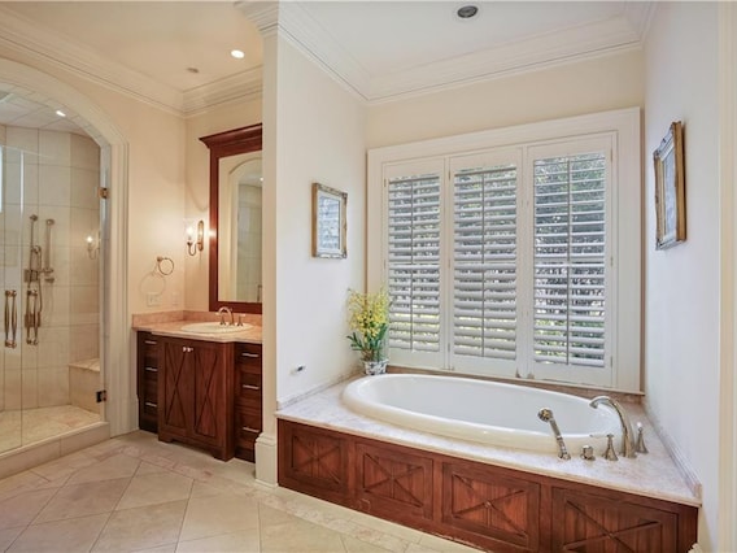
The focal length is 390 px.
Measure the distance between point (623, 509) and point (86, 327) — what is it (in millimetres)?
4173

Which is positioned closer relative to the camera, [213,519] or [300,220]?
[213,519]

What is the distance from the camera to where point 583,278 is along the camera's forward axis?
262 centimetres

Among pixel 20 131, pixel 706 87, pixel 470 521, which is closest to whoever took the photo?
pixel 706 87

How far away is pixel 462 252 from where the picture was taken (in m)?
2.99

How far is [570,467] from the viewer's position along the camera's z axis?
175cm

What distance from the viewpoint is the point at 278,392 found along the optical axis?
2452mm

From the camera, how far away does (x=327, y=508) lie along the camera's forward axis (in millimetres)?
2216

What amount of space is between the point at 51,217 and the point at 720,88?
4.39 metres

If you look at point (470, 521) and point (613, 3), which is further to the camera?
point (613, 3)

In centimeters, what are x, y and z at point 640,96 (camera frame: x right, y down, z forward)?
(177, -117, 251)

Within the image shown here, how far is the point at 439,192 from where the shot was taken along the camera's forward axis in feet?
10.1

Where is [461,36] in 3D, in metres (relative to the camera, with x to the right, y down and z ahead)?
(0.64, -1.65, 2.66)

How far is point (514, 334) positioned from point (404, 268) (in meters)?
0.99

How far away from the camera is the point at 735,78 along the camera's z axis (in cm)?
93

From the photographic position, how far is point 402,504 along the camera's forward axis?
2052mm

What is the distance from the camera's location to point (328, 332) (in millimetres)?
2935

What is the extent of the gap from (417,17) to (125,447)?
3724mm

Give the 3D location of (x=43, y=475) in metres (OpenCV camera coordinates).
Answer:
(-2.16, 1.32, 2.58)

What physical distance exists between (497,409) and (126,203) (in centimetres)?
335

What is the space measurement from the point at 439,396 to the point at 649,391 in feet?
4.30

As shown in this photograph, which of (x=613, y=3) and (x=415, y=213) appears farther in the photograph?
(x=415, y=213)

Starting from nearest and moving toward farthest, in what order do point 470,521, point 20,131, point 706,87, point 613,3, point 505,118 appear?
point 706,87 → point 470,521 → point 613,3 → point 505,118 → point 20,131
